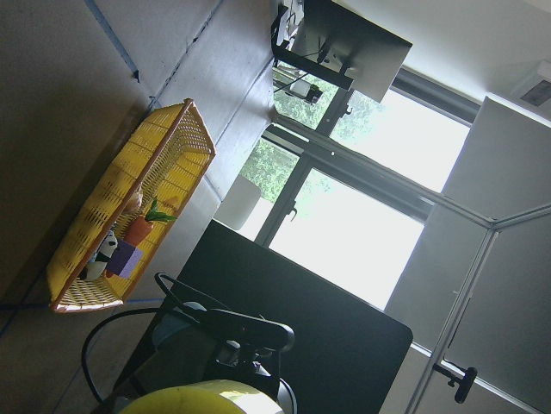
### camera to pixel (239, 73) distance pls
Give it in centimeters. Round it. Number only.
101

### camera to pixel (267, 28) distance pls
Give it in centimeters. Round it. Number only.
103

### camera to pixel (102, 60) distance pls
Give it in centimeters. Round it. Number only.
53

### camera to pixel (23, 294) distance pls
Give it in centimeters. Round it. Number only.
62

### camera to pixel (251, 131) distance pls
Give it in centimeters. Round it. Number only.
139

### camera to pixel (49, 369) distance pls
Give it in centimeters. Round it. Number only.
83

